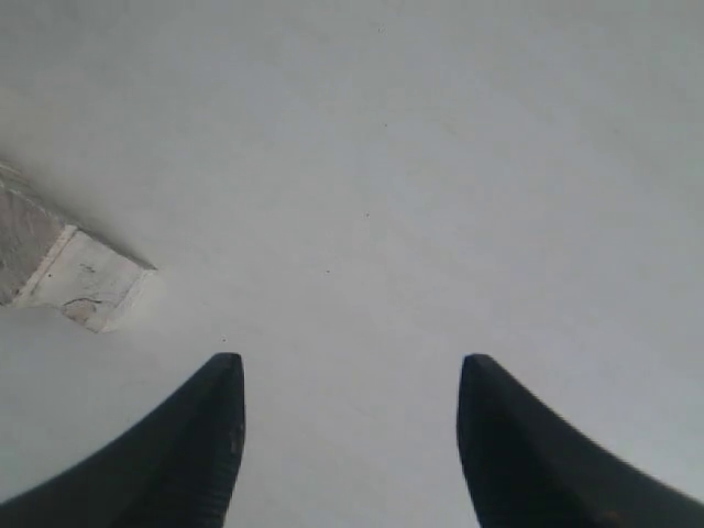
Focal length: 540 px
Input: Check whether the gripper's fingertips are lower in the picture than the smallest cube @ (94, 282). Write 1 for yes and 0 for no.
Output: 1
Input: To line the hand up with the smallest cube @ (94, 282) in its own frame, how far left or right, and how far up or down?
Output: left: 12.8 centimetres, down: 4.3 centimetres
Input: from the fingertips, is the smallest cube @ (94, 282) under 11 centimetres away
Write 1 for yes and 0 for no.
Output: 0
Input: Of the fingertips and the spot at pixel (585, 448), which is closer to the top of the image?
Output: the fingertips
